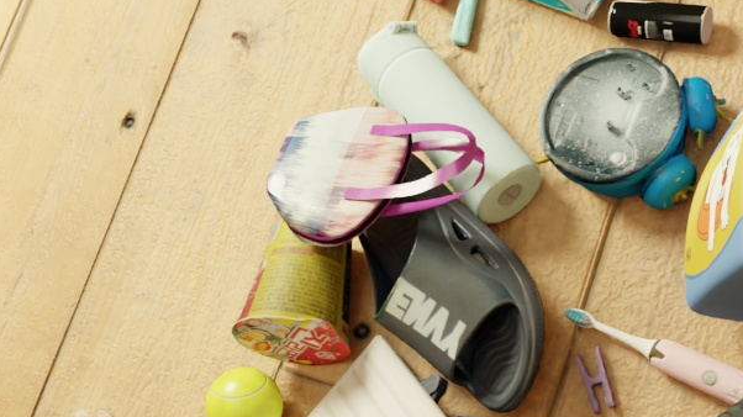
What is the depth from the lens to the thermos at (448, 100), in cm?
97.4
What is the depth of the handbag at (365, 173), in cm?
89.6
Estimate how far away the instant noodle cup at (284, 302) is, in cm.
96.8
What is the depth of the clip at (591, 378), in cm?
87.4
